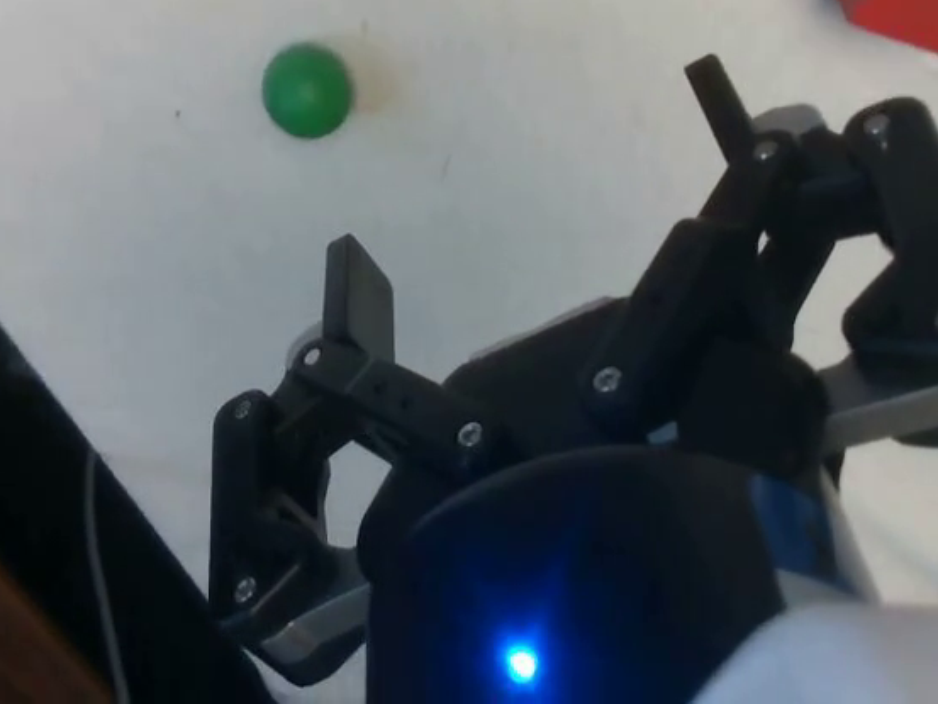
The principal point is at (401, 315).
1. From the gripper camera's point of view, where exactly is the green ball? Please answer with x, y, z in millimeters using the axes x right, y down, z forward.
[-44, -107, 471]
